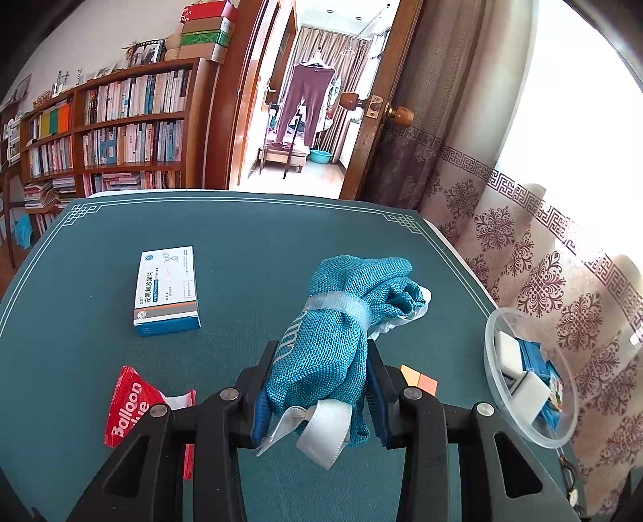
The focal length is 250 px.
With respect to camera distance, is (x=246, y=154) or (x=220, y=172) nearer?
(x=220, y=172)

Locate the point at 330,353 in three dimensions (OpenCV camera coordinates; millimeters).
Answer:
(3, 26, 87)

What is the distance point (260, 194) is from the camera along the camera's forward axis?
16.55 inches

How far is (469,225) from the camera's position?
56.7 centimetres

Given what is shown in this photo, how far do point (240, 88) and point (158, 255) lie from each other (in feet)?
3.71

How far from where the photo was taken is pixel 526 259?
0.41 meters

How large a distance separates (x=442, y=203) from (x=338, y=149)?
355.8 centimetres

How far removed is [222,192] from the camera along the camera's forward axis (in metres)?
0.40

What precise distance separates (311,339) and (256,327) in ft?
0.48

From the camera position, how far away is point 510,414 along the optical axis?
6.63 inches

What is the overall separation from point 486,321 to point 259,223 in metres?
0.38

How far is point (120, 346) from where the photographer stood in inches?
6.43

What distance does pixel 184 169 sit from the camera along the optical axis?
0.91 m

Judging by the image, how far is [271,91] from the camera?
81.28 inches

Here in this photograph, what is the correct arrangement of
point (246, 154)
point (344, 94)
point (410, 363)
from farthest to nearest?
point (246, 154)
point (344, 94)
point (410, 363)

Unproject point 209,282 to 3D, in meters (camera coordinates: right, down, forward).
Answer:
(-0.123, 0.000, 0.248)

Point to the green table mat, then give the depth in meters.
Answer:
(241, 241), 0.310 meters

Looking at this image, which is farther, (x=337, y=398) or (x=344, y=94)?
(x=344, y=94)
